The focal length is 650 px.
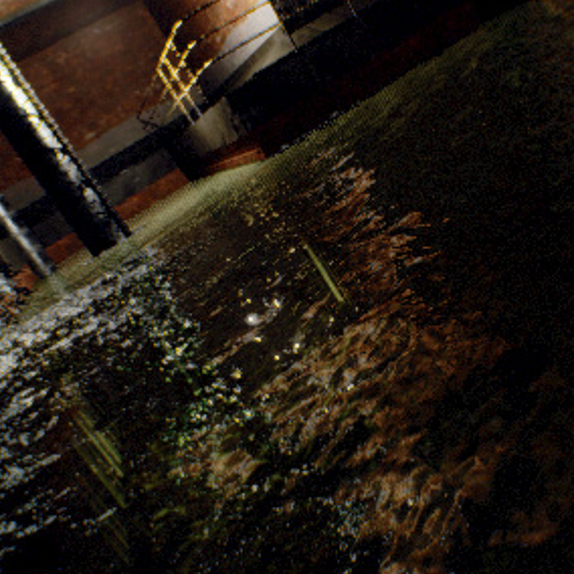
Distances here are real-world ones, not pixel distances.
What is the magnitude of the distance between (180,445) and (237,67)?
9.88 meters

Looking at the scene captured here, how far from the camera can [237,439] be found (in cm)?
1159

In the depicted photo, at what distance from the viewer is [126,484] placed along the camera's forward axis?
1056 cm

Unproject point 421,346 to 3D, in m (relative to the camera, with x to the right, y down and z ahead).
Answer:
(2.22, 0.96, 10.34)

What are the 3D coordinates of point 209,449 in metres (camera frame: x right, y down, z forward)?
(-1.29, 2.83, 11.59)

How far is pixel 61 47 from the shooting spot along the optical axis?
20950 millimetres

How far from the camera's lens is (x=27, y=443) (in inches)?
305

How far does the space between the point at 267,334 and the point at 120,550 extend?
7441 millimetres

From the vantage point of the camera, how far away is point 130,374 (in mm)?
17385

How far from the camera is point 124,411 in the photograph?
14.1 metres

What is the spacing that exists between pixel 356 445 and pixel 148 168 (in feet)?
43.1

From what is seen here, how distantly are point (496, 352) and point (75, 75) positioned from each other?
1714 cm

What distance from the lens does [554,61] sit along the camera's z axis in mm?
10647

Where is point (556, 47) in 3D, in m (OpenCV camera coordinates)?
(4.60, -4.06, 10.41)

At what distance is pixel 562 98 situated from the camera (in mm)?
11013

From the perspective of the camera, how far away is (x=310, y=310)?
45.2 feet
